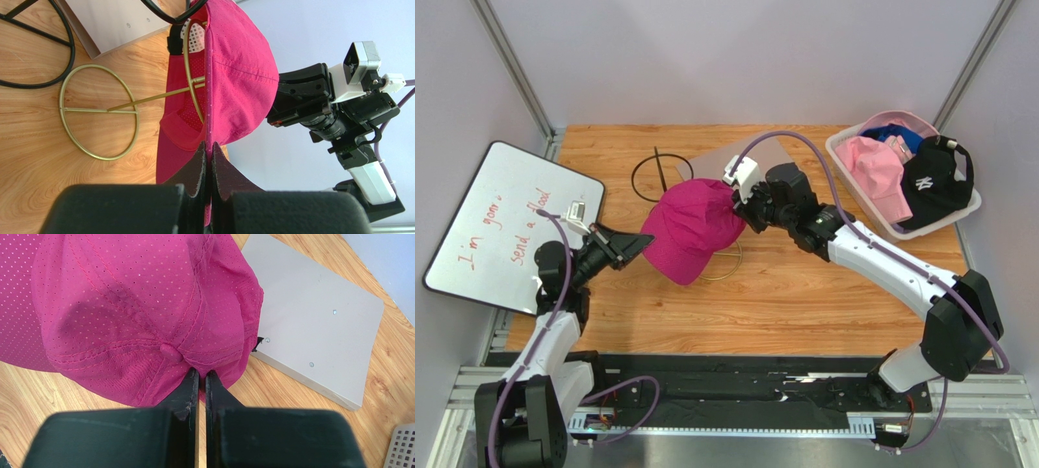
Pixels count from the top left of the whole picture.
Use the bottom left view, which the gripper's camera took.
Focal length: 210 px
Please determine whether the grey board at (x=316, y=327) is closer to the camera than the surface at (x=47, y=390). no
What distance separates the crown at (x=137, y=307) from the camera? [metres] 0.106 metres
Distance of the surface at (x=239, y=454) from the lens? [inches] 1.2 inches
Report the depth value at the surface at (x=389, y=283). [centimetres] 41.9 centimetres
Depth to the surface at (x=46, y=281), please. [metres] 0.120 metres
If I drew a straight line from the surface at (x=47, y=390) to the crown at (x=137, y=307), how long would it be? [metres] 0.291 metres
